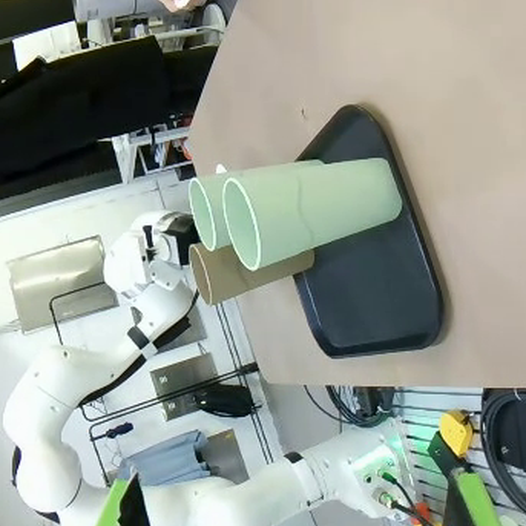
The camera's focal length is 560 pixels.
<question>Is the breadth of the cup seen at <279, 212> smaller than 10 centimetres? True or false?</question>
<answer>true</answer>
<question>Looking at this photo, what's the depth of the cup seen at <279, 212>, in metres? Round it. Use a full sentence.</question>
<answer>In this image, the depth of the cup seen at <279, 212> is roughly 0.47 metres.</answer>
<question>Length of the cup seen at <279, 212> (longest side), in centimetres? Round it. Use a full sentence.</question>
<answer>The longest visible dimension of the cup seen at <279, 212> is 17 centimetres.</answer>
